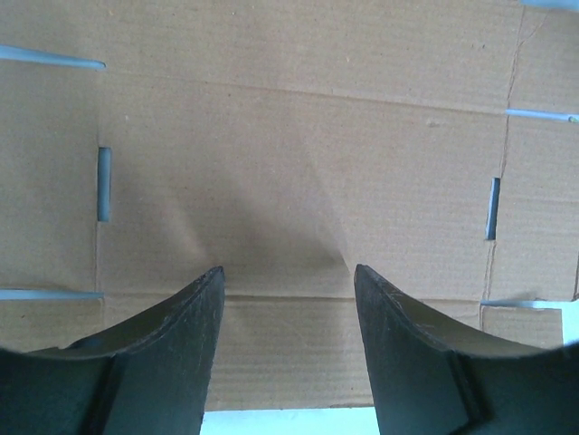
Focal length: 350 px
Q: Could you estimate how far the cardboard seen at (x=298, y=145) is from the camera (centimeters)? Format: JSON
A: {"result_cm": 14.9}
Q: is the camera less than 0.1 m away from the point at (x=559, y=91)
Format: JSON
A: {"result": false}
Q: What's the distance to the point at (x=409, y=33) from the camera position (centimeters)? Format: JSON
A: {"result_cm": 15.1}
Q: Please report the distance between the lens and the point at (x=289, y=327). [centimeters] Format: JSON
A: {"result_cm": 15.8}
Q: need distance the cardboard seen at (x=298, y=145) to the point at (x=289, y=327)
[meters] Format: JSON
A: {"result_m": 0.081}
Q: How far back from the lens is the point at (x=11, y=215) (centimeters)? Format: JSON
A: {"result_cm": 13.4}
